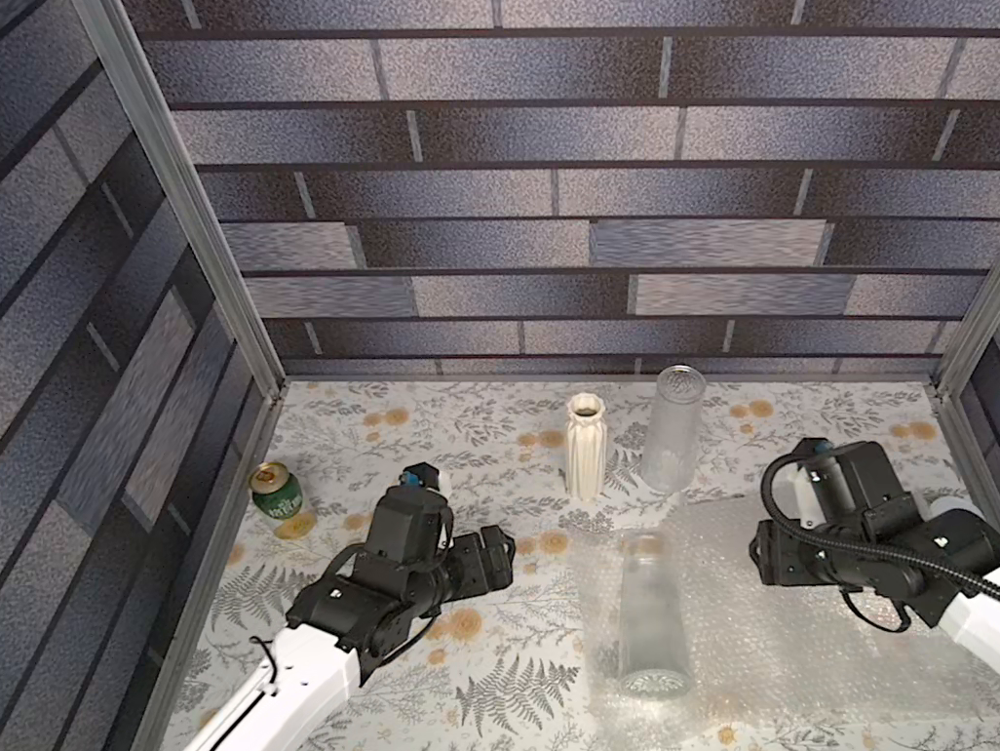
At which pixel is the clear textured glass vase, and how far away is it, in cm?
(672, 454), 100.7 cm
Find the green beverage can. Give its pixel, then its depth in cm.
(277, 493), 95.5 cm
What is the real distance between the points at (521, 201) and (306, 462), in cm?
52.7
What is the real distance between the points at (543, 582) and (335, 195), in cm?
62.3
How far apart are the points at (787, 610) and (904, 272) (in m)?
0.575
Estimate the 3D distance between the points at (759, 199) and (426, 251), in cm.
50.4
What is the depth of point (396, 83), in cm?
88.9
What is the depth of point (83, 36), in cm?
80.0
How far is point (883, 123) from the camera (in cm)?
93.6
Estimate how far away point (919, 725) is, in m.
0.863
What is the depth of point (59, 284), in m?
0.756
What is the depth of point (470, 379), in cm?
124.5
